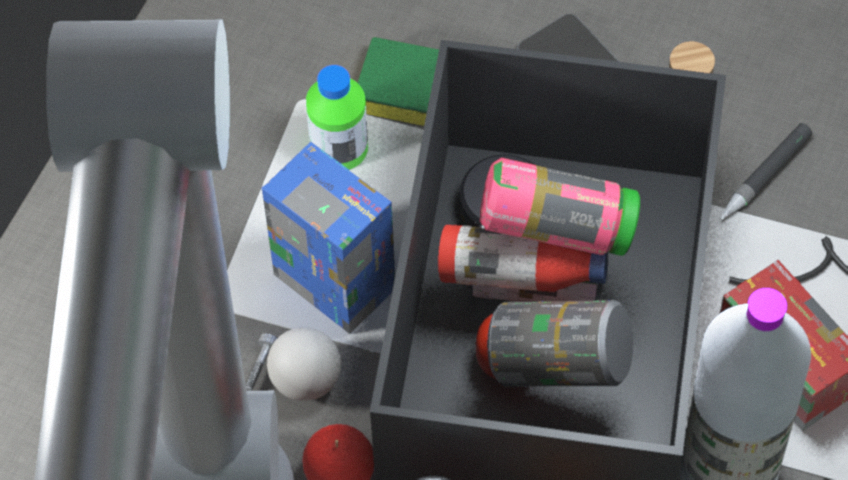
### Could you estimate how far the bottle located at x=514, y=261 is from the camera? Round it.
2.1 meters

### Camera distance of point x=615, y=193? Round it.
2.0 meters

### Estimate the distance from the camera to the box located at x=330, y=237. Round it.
2.0 meters

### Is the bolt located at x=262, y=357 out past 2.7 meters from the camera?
no

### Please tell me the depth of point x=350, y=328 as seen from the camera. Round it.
2.2 meters

